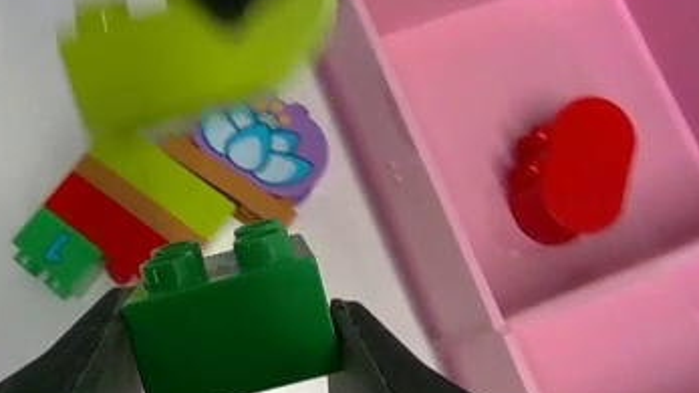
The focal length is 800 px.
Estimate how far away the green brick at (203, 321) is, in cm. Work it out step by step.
Actual size ≈ 3.1 cm
Edge pixels: (132, 341), (323, 290)
Size in pixels = √((323 - 132)² + (341 - 290)²) = 198 px
Distance = focal length × actual size / size in pixels = 800 × 3.1 / 198 = 12.5 cm
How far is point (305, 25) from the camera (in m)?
0.127
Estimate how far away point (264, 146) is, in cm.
33.4
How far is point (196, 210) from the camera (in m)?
0.324
